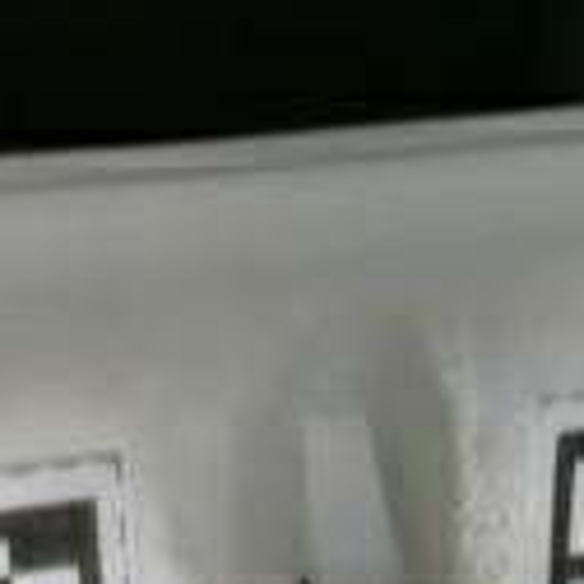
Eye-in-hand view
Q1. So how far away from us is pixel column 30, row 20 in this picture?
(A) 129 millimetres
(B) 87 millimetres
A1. A

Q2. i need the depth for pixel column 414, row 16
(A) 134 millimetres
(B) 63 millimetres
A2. A

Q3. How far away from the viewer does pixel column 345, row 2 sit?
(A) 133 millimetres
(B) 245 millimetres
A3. A

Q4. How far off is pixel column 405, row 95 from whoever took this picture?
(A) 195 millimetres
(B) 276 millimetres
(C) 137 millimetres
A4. C

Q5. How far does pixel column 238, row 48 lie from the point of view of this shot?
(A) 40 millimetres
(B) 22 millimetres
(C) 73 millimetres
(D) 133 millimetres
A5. D

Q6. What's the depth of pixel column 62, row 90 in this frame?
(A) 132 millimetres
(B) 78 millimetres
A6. A

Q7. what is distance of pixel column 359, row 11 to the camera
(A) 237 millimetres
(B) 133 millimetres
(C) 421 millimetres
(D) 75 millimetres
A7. B

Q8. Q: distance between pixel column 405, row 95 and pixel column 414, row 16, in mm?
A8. 8 millimetres

